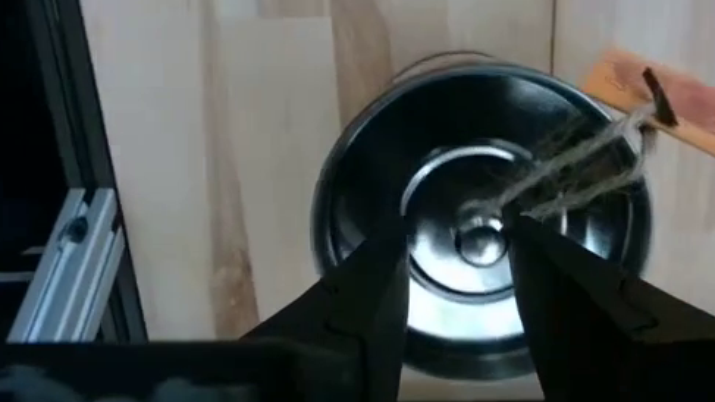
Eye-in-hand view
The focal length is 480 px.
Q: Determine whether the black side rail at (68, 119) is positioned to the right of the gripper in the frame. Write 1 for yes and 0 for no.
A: 0
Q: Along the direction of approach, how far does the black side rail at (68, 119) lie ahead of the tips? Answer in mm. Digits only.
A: 81
